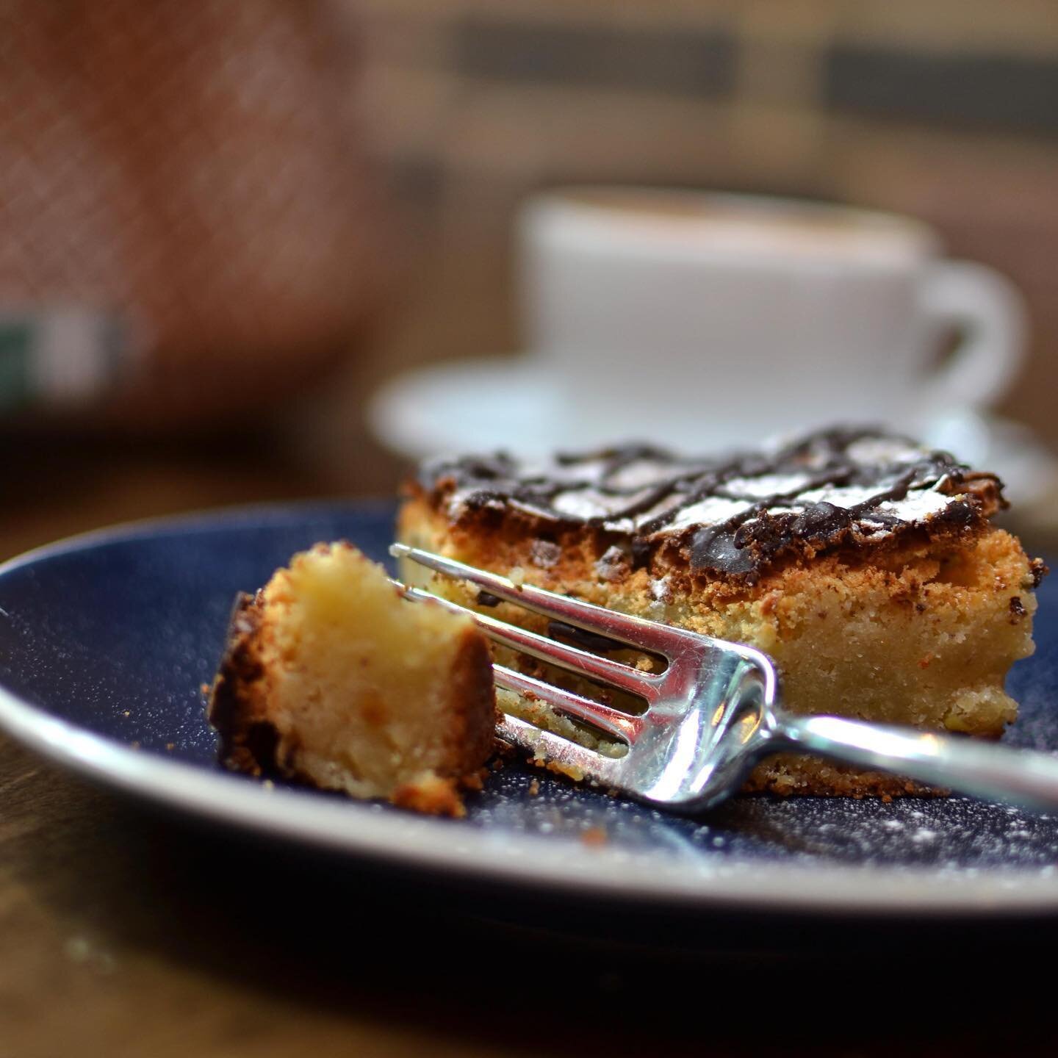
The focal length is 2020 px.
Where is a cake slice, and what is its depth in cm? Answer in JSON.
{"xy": [764, 572], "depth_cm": 26.5}
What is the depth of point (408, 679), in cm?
24.8
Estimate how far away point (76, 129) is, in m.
0.395
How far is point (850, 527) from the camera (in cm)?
26.6
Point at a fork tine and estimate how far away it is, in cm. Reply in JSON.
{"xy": [557, 605], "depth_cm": 26.5}
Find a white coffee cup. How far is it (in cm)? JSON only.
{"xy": [751, 319], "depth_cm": 43.8}
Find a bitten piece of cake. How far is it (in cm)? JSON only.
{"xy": [355, 685], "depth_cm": 24.7}
